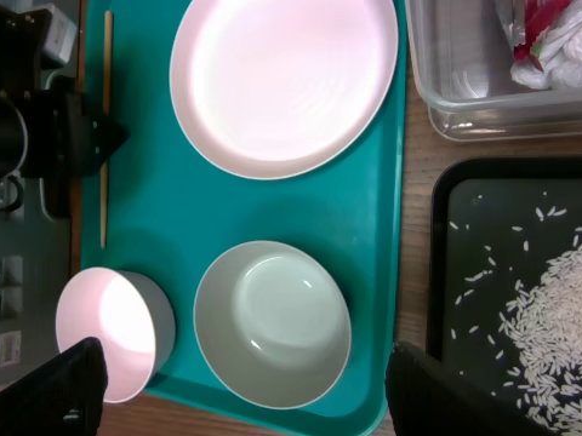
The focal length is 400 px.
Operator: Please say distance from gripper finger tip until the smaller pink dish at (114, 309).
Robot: roughly 32.3 cm
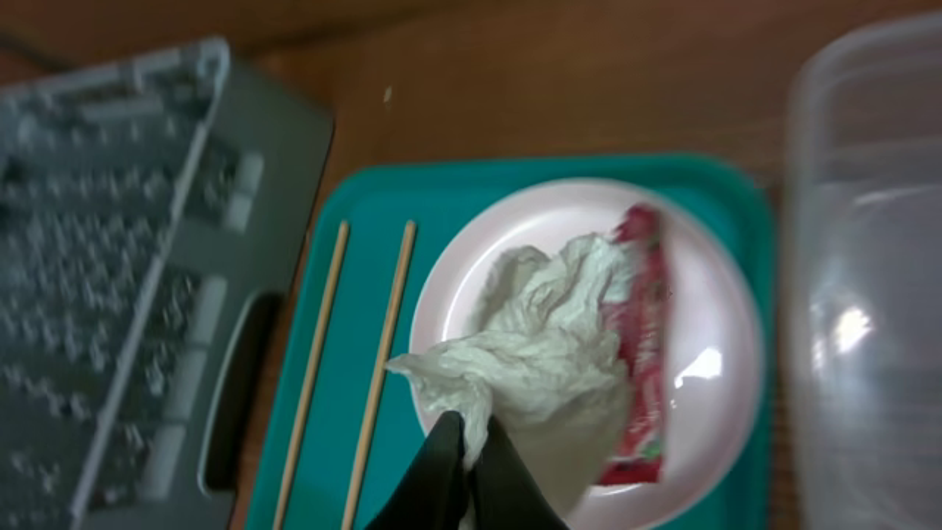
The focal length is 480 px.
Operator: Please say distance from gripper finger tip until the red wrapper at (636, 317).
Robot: roughly 16.4 cm
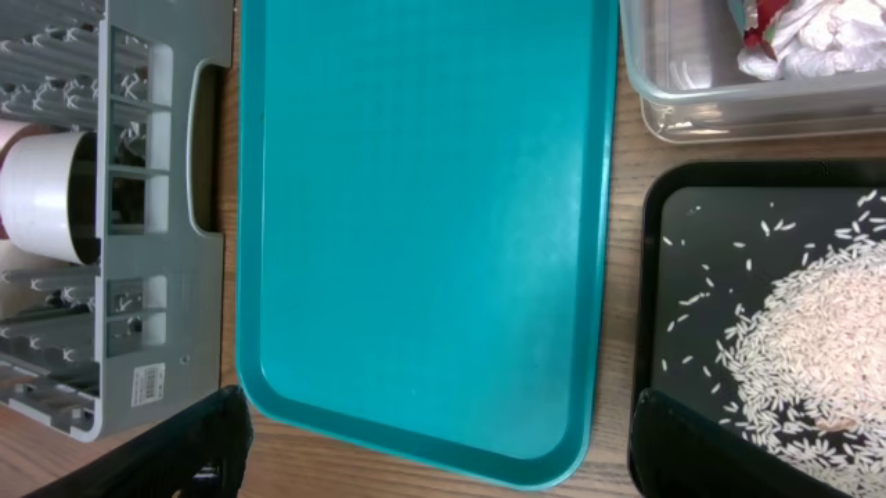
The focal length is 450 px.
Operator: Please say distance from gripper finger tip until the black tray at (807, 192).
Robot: roughly 25.0 cm
